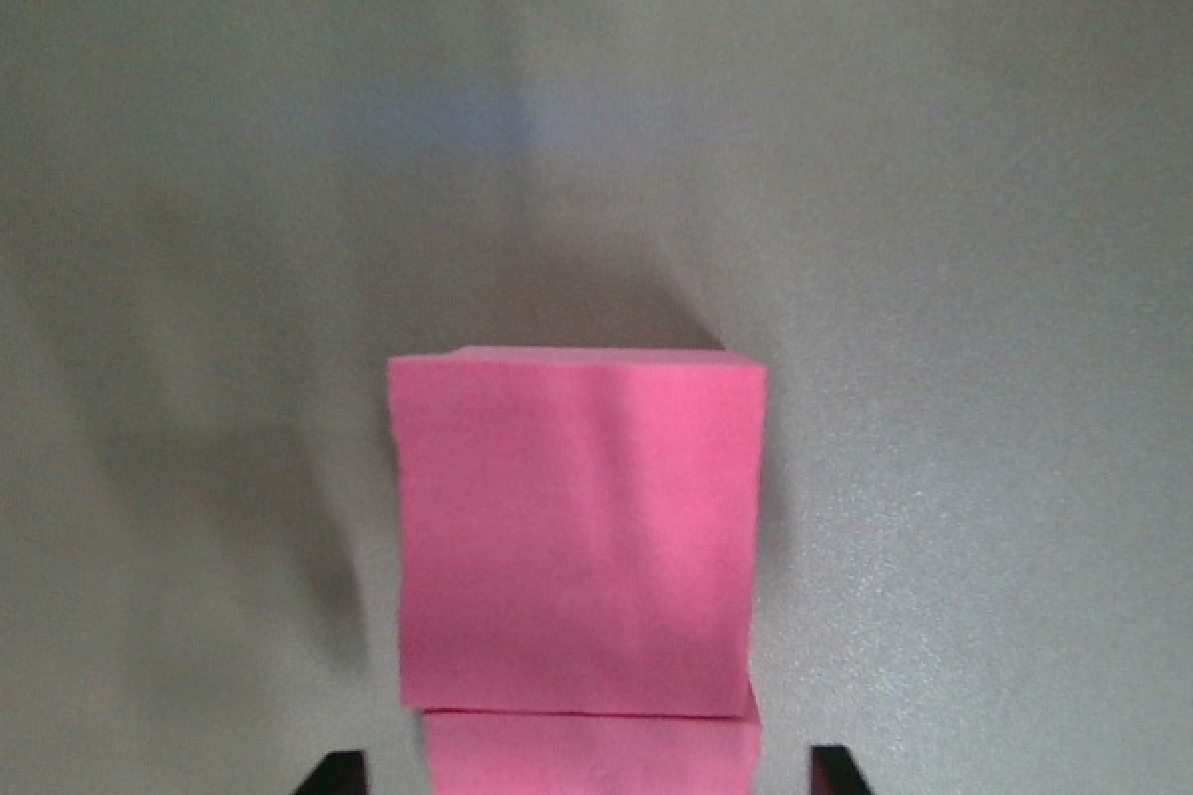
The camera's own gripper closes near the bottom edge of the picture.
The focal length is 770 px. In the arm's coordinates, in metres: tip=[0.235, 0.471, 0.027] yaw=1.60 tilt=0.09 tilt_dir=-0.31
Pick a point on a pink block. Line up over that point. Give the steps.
Pink block: at (577, 481)
Where the gripper would land: (590, 760)
Offset right in the picture ≈ 0.002 m
Offset up in the picture ≈ 0.066 m
Picture right, in the arm's axes = (cos(yaw), sin(yaw)) = (cos(1.60), sin(1.60)) = (-0.029, 1.000)
Picture up, in the arm's axes = (-sin(yaw), cos(yaw)) = (-1.000, -0.029)
Move = offset right × picture right + offset up × picture up = 0.002 × (-0.029, 1.000) + 0.066 × (-1.000, -0.029) = (-0.066, 0.000) m
Goal = tip + move = (0.235, 0.471) + (-0.066, 0.000) = (0.169, 0.471) m
Length of the move = √((-0.066)² + 0.000²) = 0.066 m
Lined up before the move (within 0.02 m)? 0.066 ≥ 0.02, so no
